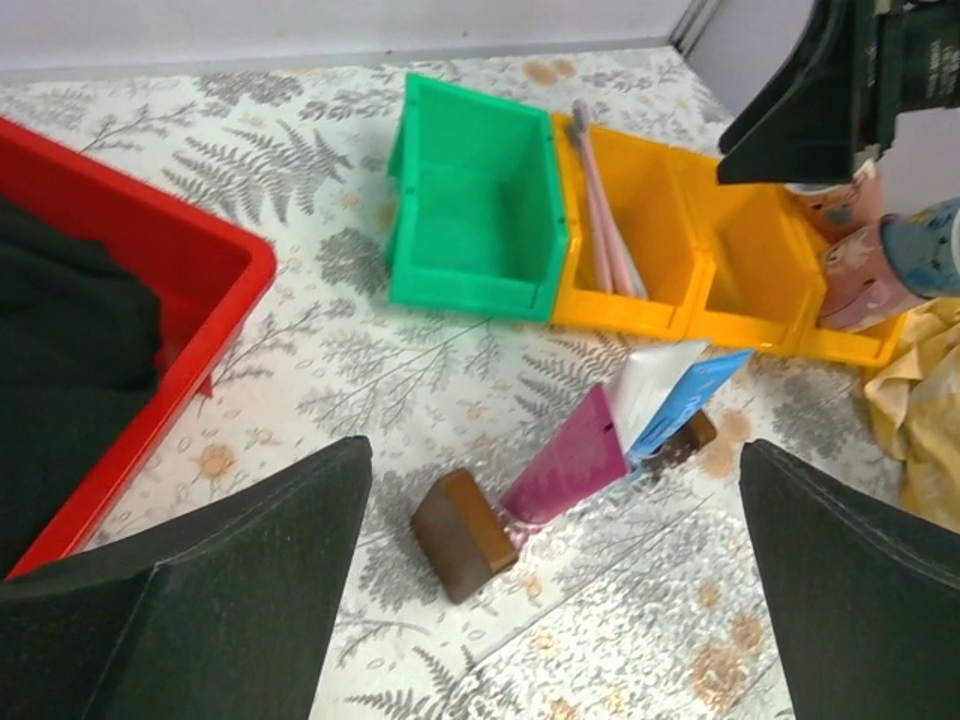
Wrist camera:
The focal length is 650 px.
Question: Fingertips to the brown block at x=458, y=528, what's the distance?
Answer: Approx. 20.9 centimetres

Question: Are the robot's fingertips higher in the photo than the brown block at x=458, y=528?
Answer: Yes

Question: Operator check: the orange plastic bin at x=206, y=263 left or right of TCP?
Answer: Left

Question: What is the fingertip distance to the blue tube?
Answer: Approx. 21.9 centimetres

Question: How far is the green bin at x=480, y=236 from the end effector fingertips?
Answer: Approx. 42.0 centimetres

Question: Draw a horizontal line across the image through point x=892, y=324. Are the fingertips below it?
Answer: Yes

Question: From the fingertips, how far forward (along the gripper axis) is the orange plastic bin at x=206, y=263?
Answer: Approx. 20.4 centimetres

